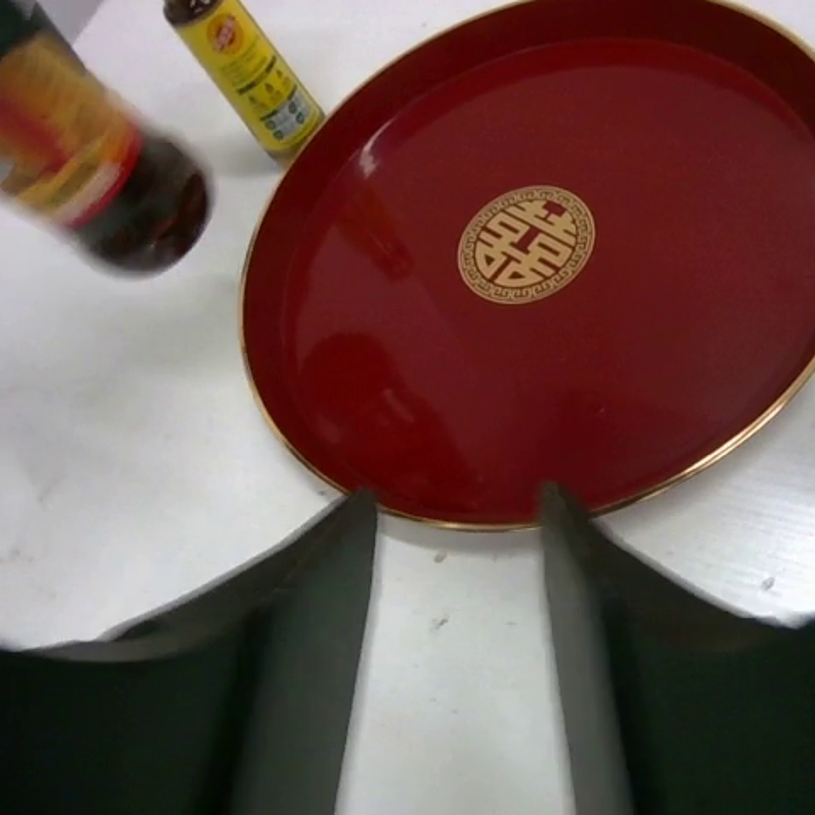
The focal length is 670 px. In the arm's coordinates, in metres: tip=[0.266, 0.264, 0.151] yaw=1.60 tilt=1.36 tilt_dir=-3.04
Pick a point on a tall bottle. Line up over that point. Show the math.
Tall bottle: pixel (29, 126)
Going straight down, the gripper lands at: (578, 607)
Offset right in the image ≈ -0.148 m
Offset up in the image ≈ 0.145 m
Image right, in the arm's axes = (cos(yaw), sin(yaw)) = (cos(1.60), sin(1.60)) = (-0.029, 1.000)
Image up, in the arm's axes = (-sin(yaw), cos(yaw)) = (-1.000, -0.029)
Move = offset right × image right + offset up × image up = -0.148 × (-0.029, 1.000) + 0.145 × (-1.000, -0.029) = (-0.141, -0.152) m
Goal = tip + move = (0.266, 0.264) + (-0.141, -0.152) = (0.125, 0.112) m
Length of the move = √((-0.141)² + (-0.152)²) = 0.207 m
Lined up to begin with (within 0.02 m)? 0.207 ≥ 0.02, so no
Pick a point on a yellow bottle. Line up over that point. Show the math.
Yellow bottle: pixel (223, 34)
Going straight down, the gripper lands at: (578, 607)
Offset right in the image ≈ -0.142 m
Offset up in the image ≈ 0.282 m
Image right, in the arm's axes = (cos(yaw), sin(yaw)) = (cos(1.60), sin(1.60)) = (-0.029, 1.000)
Image up, in the arm's axes = (-sin(yaw), cos(yaw)) = (-1.000, -0.029)
Move = offset right × image right + offset up × image up = -0.142 × (-0.029, 1.000) + 0.282 × (-1.000, -0.029) = (-0.278, -0.150) m
Goal = tip + move = (0.266, 0.264) + (-0.278, -0.150) = (-0.012, 0.114) m
Length of the move = √((-0.278)² + (-0.150)²) = 0.316 m
Lined up to begin with (within 0.02 m)? 0.316 ≥ 0.02, so no
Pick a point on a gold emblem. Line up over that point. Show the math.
Gold emblem: pixel (523, 247)
Going straight down, the gripper lands at: (578, 607)
Offset right in the image ≈ -0.011 m
Offset up in the image ≈ 0.174 m
Image right, in the arm's axes = (cos(yaw), sin(yaw)) = (cos(1.60), sin(1.60)) = (-0.029, 1.000)
Image up, in the arm's axes = (-sin(yaw), cos(yaw)) = (-1.000, -0.029)
Move = offset right × image right + offset up × image up = -0.011 × (-0.029, 1.000) + 0.174 × (-1.000, -0.029) = (-0.174, -0.016) m
Goal = tip + move = (0.266, 0.264) + (-0.174, -0.016) = (0.092, 0.248) m
Length of the move = √((-0.174)² + (-0.016)²) = 0.175 m
Lined up to begin with (within 0.02 m)? 0.175 ≥ 0.02, so no
